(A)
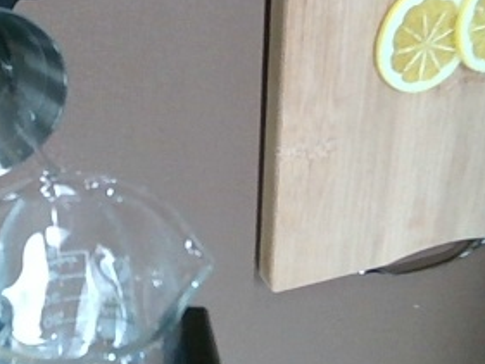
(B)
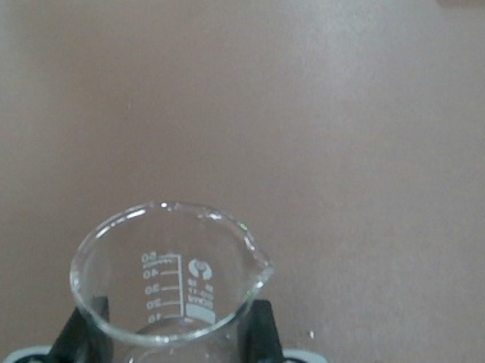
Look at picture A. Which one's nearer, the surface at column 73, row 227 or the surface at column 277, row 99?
surface at column 73, row 227

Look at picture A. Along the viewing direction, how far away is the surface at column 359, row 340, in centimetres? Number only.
48.6

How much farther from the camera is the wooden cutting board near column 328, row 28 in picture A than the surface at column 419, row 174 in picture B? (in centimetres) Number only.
8.4

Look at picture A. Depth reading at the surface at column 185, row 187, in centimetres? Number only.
36.1

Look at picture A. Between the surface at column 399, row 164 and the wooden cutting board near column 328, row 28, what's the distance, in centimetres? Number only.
10.3

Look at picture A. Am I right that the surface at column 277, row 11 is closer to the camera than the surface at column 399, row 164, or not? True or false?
true

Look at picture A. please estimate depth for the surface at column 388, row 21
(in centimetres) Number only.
33.9

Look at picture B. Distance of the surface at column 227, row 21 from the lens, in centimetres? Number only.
36.2

